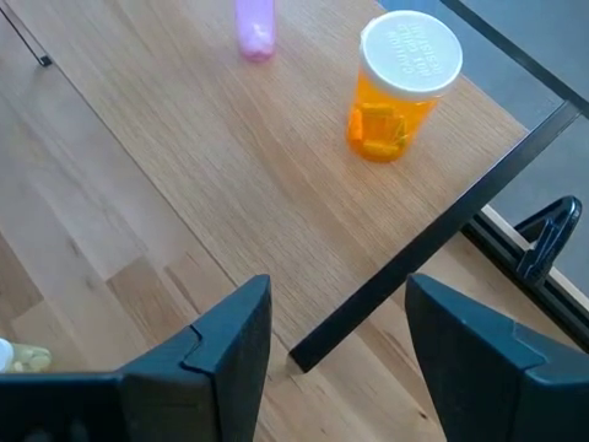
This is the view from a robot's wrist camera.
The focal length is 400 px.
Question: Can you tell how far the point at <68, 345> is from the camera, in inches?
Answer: 12.6 in from the camera.

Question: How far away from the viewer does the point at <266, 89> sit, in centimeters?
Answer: Close to 24.2 cm.

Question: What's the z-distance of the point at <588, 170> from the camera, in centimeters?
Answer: About 140.4 cm from the camera.

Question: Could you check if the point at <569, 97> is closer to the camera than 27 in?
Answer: no

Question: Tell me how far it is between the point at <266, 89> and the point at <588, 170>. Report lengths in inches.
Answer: Looks like 63.0 in.

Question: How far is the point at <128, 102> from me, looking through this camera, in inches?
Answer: Estimated at 9.2 in.

